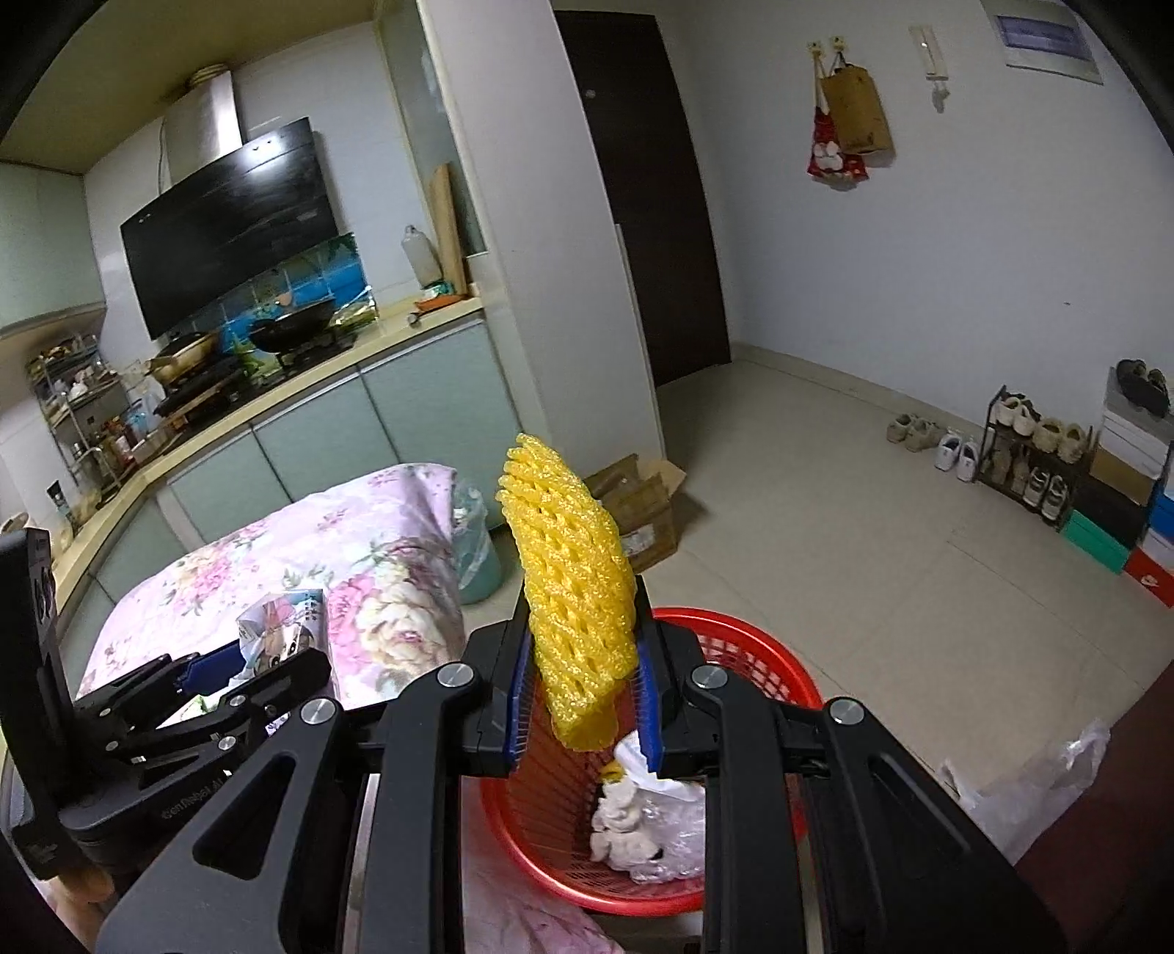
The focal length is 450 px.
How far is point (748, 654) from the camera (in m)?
0.270
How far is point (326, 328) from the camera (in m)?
1.251
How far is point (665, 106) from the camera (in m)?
1.599
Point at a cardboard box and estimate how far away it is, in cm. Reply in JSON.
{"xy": [633, 488], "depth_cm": 113.5}
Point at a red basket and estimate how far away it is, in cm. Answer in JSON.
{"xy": [540, 809], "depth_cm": 24.7}
